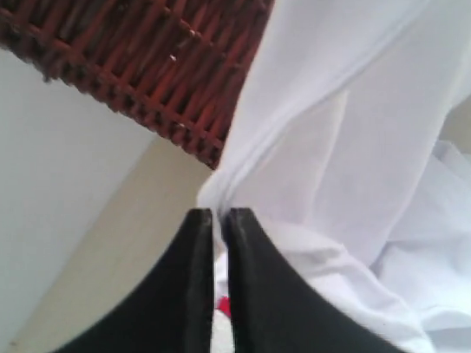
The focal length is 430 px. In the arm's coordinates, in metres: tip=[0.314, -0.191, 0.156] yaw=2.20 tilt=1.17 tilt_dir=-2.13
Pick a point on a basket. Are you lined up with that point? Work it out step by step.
Basket: at (146, 22)
Spot straight below the gripper: (440, 345)
Error right in the image ~ -0.063 m
Error up in the image ~ 0.153 m
Image right, in the arm's axes = (cos(yaw), sin(yaw)) = (cos(2.20), sin(2.20)) = (-0.589, 0.808)
Image up, in the arm's axes = (-sin(yaw), cos(yaw)) = (-0.808, -0.589)
Move = error right * image right + error up * image up = -0.063 * (-0.589, 0.808) + 0.153 * (-0.808, -0.589) = (-0.087, -0.141) m
New position = tip + move = (0.314, -0.191) + (-0.087, -0.141) = (0.227, -0.332) m
Distance to move = sqrt((-0.087)**2 + (-0.141)**2) = 0.166 m
Lined up (within 0.02 m)? 0.166 >= 0.02, so no
